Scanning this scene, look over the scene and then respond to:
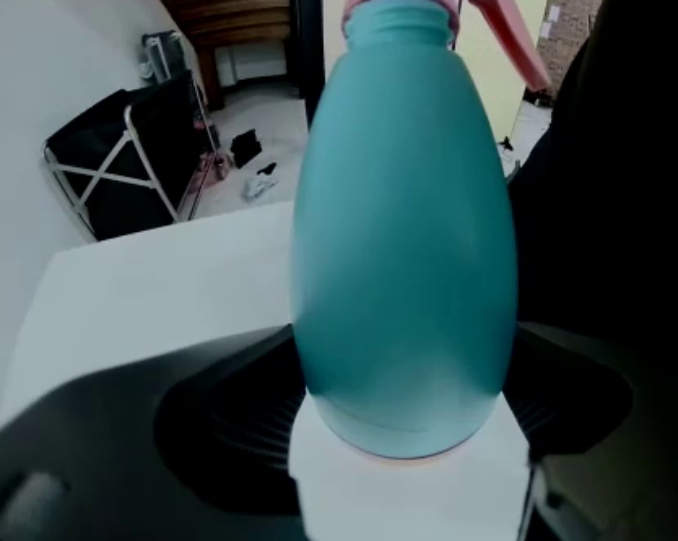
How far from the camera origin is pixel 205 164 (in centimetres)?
158.2

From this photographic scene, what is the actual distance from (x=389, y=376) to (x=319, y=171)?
5.0cm

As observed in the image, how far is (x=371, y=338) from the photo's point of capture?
56 mm

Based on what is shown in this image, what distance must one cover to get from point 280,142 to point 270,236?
2075 mm

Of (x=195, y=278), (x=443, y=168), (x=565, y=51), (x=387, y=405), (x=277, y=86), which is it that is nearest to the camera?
(x=443, y=168)

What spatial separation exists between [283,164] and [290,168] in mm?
84

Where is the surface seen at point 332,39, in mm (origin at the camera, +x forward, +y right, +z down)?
(1020, -117, -1269)

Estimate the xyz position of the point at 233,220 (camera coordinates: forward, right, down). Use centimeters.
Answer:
(32.9, -14.3, -6.2)

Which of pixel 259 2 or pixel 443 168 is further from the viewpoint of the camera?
pixel 259 2

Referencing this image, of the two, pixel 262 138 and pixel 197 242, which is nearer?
pixel 197 242

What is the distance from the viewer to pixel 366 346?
58mm

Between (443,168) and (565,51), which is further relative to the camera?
(565,51)

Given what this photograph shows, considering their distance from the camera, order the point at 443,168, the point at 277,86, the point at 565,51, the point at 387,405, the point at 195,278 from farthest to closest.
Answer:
the point at 277,86 → the point at 565,51 → the point at 195,278 → the point at 387,405 → the point at 443,168

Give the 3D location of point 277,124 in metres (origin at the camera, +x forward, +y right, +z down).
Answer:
(2.263, -0.700, -1.441)

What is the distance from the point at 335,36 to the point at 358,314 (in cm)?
160.8

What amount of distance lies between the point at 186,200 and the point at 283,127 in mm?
1376

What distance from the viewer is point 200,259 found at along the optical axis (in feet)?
0.970

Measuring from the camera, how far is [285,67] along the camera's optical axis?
10.111 ft

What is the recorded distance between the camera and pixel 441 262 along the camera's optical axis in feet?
0.150

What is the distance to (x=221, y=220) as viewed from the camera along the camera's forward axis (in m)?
0.331

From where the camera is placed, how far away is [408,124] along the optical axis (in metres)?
0.039

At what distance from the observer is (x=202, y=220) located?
334 millimetres

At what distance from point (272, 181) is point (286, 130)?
0.903 metres
